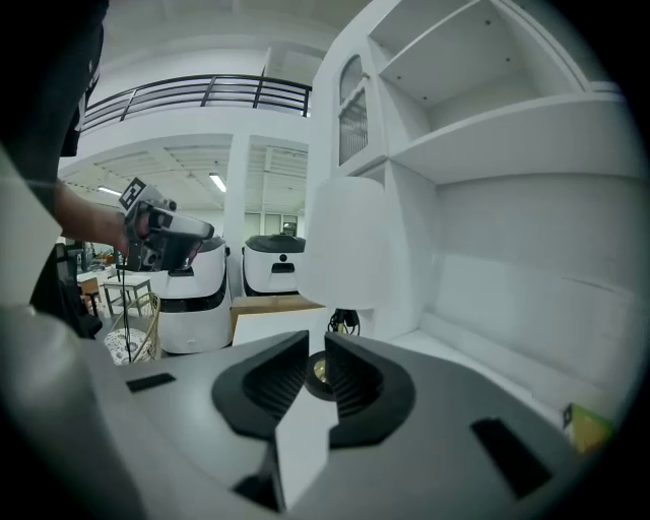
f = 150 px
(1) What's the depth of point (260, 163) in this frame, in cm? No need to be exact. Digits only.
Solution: 239
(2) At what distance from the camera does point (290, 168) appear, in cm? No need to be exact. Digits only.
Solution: 260
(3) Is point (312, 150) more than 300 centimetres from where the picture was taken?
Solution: no
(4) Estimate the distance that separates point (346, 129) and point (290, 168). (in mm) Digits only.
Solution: 2577
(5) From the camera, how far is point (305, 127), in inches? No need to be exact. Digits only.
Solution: 63
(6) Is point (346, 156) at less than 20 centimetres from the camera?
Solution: no
